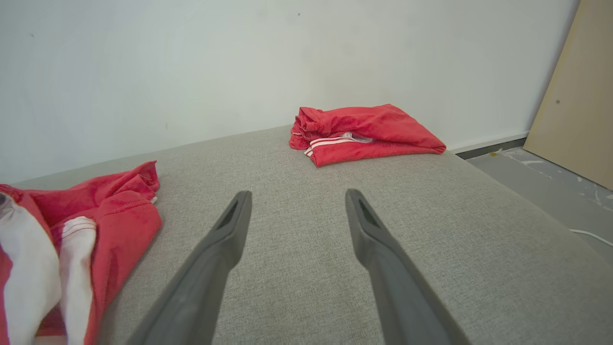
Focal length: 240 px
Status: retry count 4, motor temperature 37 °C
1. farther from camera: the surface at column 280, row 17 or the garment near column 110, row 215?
the surface at column 280, row 17
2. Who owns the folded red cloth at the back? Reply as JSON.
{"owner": null, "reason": "can't tell from the photo"}
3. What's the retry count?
The retry count is 4.
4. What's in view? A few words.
Red and white fabric items, grey surface, gripper fingers, pale wall, tan panel, white cable
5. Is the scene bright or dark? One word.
Bright
